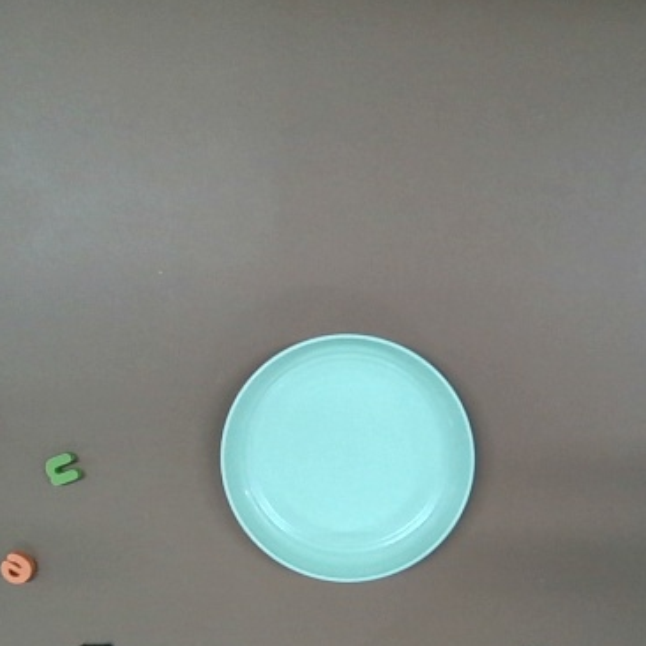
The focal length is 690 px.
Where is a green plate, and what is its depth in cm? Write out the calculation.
Pixel: (348, 456)
Opposite edges: (219, 458), (475, 458)
Apparent span = 475 - 219 = 256 px
Actual span: about 20.1 cm
Depth = focal length * actual span / apparent span = 690 * 20.1 / 256 = 54.2 cm
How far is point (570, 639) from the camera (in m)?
0.586
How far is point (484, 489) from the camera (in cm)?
56.5
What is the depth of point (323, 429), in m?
0.552
